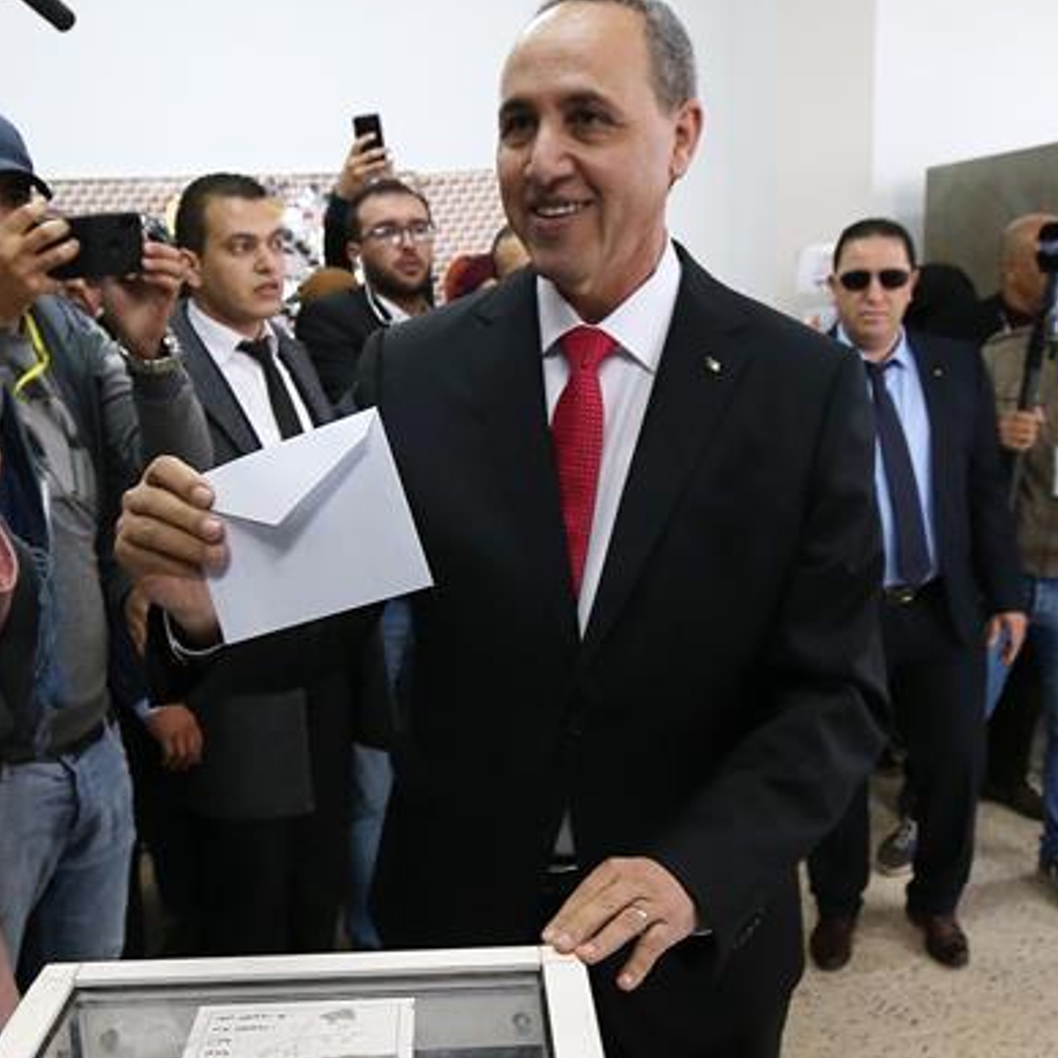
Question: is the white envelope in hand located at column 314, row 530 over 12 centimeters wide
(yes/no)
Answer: yes

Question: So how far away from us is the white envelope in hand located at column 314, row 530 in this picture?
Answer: 1118 millimeters

